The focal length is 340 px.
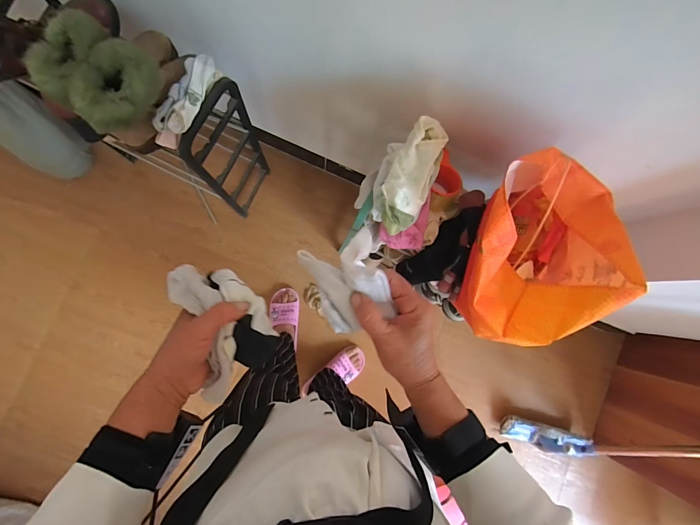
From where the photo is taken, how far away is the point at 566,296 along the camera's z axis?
542 millimetres

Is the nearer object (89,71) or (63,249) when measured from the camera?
(89,71)

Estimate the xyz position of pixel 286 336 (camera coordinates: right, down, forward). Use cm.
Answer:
(-19.5, 22.5, 104.4)

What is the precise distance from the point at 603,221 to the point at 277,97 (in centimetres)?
80.9

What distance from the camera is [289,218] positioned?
1185mm

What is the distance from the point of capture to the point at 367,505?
0.261m

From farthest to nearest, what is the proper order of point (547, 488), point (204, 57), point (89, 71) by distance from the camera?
point (547, 488), point (204, 57), point (89, 71)

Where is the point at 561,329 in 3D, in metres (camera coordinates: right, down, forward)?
(0.331, 0.104, 0.532)

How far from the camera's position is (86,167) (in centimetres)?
109.4

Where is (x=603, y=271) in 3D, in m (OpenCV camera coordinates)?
(0.411, 0.015, 0.552)

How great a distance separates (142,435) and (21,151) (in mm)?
1133

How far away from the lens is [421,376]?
31.0 centimetres

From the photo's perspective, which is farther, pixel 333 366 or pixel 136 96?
pixel 333 366

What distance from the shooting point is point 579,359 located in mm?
1167

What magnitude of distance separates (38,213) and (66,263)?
18.4cm

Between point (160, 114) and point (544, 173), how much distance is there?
657mm

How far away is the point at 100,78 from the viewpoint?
530 millimetres

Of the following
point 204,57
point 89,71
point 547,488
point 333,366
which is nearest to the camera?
point 89,71

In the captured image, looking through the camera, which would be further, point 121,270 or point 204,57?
point 121,270

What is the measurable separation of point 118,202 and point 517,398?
1.526 m

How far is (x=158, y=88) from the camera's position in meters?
0.588

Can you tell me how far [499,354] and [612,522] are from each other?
69.4 centimetres

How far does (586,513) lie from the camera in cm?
121.3
